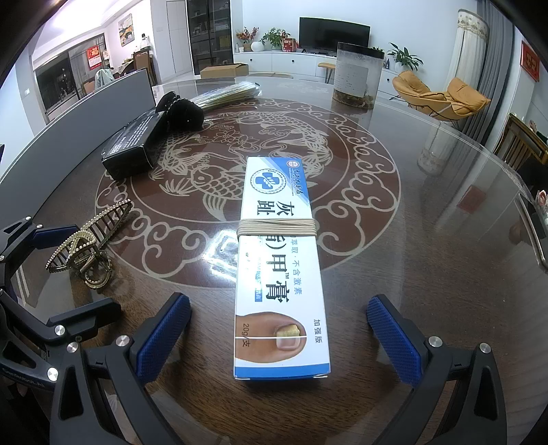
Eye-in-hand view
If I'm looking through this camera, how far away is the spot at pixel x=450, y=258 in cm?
13.0 centimeters
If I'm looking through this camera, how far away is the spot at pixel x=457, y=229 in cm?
14.8 centimeters
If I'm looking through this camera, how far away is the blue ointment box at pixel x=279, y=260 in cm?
10.7 centimeters
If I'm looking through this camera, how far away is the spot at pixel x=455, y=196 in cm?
17.6 centimeters
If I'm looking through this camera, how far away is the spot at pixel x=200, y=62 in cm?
234.2 centimeters
